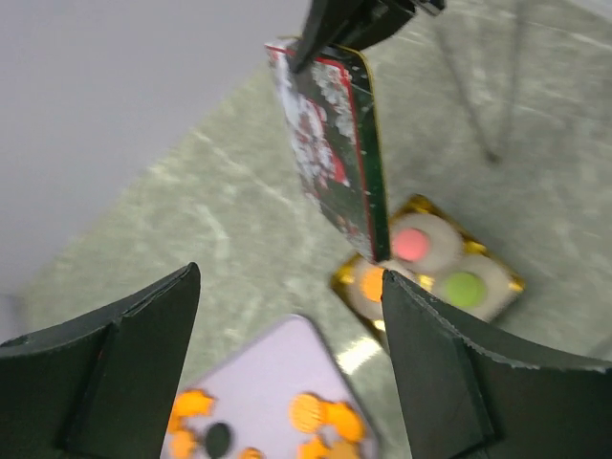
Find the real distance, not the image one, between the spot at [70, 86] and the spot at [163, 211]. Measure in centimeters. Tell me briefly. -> The real-world distance between the spot at [70, 86] and the spot at [163, 211] is approximately 25.5 cm.
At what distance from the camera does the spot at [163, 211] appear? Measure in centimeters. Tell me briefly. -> Measured from the camera, the spot at [163, 211] is 72.5 cm away.
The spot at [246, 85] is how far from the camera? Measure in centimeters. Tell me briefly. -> Seen from the camera, the spot at [246, 85] lies at a depth of 74.2 cm.
